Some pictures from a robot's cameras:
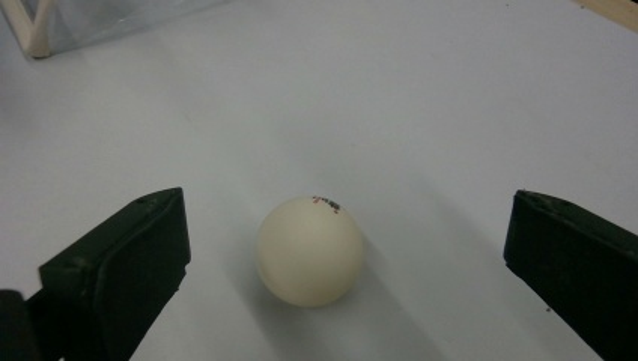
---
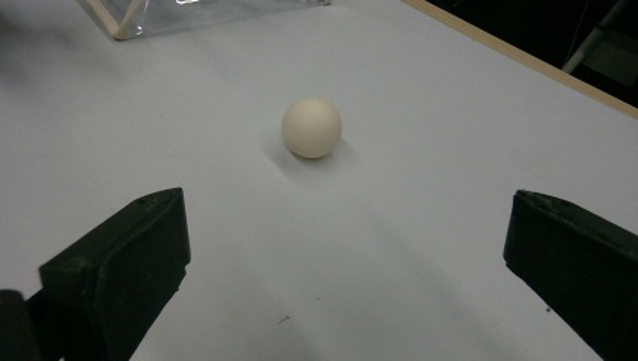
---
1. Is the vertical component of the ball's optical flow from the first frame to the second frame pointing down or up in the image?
up
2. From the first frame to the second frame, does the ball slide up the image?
yes
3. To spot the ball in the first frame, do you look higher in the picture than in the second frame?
no
